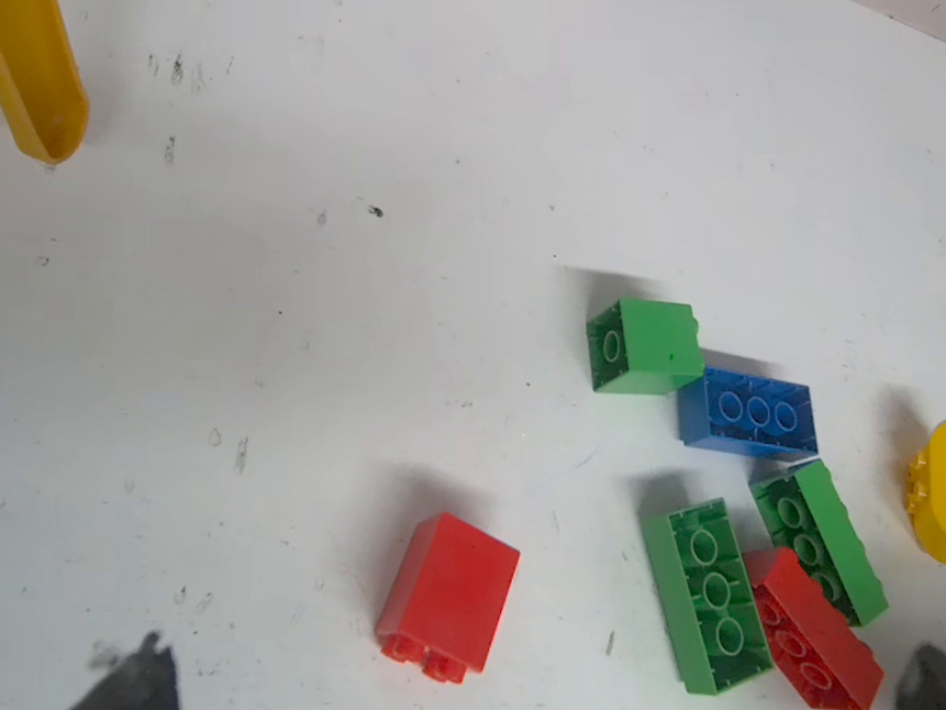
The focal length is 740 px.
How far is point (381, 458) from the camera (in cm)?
28.3
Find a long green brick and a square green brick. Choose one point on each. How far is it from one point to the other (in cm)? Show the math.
Long green brick: pixel (701, 576), depth ≈ 30.1 cm
Square green brick: pixel (642, 334), depth ≈ 32.0 cm
Gap across the image ≈ 9.3 cm
Depth gap = 32.0 - 30.1 = 1.9 cm
Total distance = sqrt(gap across the image^2 + depth gap^2) = sqrt(9.3^2 + 1.9^2) = 9.5 cm
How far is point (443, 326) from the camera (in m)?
0.316
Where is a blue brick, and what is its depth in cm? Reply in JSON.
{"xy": [752, 417], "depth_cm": 35.2}
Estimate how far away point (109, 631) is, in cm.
22.8
